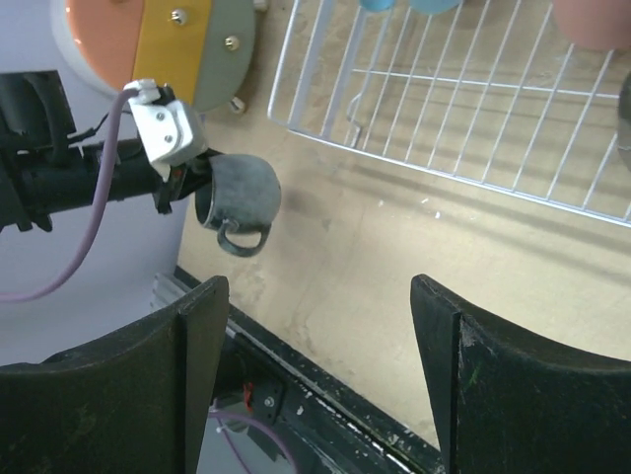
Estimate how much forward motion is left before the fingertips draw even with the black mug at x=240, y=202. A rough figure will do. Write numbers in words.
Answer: twenty-two centimetres
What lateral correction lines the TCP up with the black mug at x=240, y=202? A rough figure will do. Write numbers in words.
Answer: nine centimetres left
